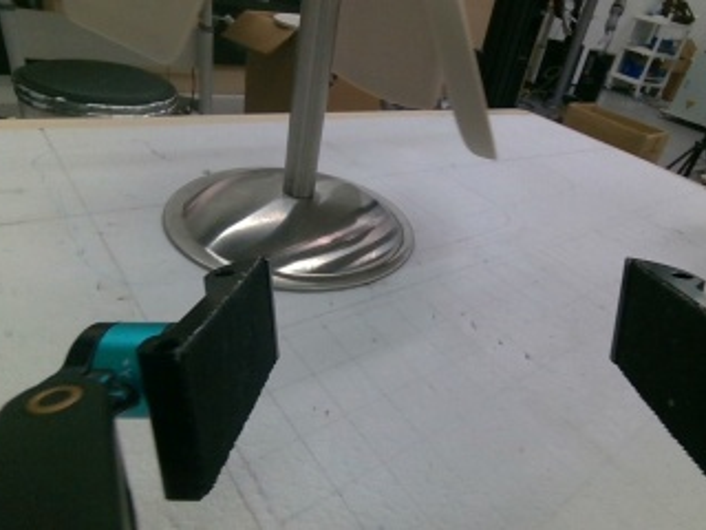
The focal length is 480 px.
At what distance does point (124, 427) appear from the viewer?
0.169m

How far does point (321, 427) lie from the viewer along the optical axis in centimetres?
17.8

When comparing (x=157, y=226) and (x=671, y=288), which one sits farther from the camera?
(x=157, y=226)

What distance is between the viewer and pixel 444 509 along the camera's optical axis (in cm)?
15.7

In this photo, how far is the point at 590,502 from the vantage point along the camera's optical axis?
0.165m

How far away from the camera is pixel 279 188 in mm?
304

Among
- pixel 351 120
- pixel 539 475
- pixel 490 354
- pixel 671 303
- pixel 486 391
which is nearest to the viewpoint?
pixel 671 303

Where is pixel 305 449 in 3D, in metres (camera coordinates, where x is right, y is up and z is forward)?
(-0.016, -0.064, 0.170)

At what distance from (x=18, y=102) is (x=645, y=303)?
1.326 meters

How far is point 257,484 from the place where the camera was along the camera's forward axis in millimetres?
157

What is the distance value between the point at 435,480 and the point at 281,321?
3.89 inches

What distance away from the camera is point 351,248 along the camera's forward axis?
276mm

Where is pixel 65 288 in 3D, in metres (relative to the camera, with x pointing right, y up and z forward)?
(-0.126, -0.010, 0.223)

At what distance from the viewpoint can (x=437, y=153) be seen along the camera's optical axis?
1.498 ft

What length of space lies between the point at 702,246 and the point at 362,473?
371 millimetres

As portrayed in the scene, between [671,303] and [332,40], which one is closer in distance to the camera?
[671,303]

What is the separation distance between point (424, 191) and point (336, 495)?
0.265 metres

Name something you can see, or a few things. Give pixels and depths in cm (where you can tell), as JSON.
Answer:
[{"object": "spatula", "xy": [464, 93]}, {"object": "steel utensil stand", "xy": [292, 226], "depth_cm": 27.8}]
